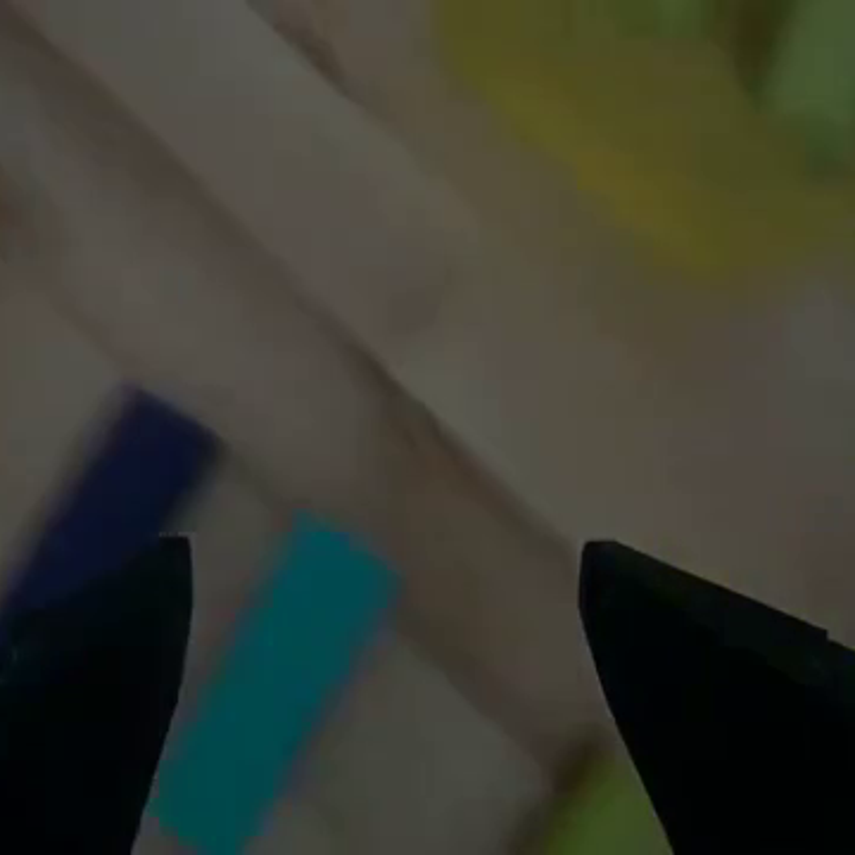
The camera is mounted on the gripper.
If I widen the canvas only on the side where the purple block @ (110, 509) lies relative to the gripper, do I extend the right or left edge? left
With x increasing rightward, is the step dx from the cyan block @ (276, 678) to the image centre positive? yes
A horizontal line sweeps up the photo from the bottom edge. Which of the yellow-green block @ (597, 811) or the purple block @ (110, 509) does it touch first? the yellow-green block
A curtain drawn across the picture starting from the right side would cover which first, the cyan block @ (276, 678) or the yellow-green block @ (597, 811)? the yellow-green block
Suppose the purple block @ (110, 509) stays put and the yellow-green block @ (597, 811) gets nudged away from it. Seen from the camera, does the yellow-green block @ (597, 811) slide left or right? right
